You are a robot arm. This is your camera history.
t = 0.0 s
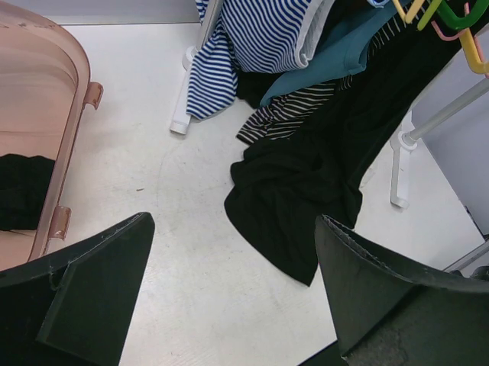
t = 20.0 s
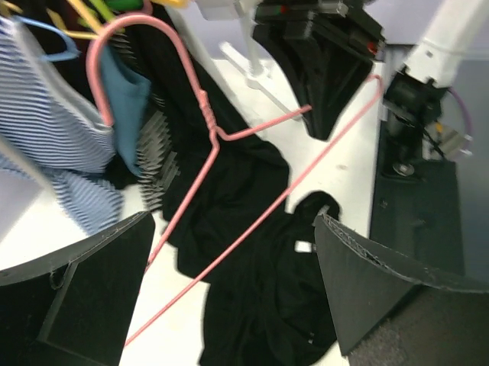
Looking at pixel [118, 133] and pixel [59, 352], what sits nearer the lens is pixel [59, 352].
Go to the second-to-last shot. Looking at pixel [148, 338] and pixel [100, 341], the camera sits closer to pixel [100, 341].
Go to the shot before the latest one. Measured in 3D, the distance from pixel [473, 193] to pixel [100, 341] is nine hundred twenty-one millimetres.
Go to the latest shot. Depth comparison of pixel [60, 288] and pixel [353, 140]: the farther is pixel [353, 140].
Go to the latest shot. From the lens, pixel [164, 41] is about four hundred twenty-seven millimetres away.
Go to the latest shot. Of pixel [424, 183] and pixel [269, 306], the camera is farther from pixel [424, 183].
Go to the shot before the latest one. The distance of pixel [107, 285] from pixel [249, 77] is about five hundred fifty-seven millimetres.
